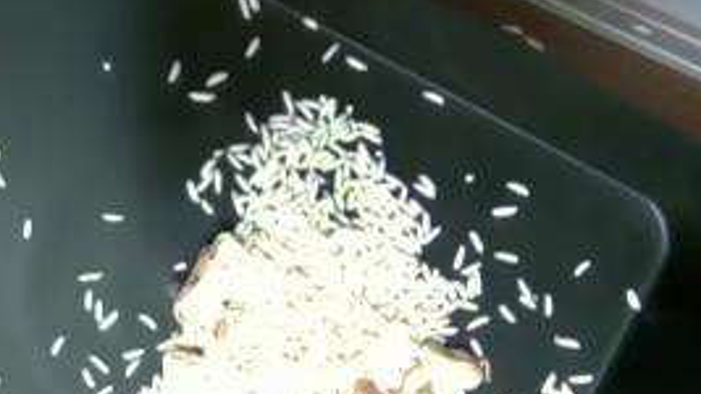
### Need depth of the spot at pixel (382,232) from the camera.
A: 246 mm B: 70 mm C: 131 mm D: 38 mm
A: 246 mm

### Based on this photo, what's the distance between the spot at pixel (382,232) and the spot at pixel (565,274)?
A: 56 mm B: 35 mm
A: 56 mm

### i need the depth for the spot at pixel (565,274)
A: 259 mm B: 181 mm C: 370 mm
A: 259 mm

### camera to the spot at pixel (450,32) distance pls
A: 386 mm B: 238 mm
B: 238 mm

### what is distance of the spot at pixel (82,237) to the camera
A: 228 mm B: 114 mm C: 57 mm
A: 228 mm

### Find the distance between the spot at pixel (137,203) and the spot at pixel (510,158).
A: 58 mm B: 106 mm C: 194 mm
B: 106 mm

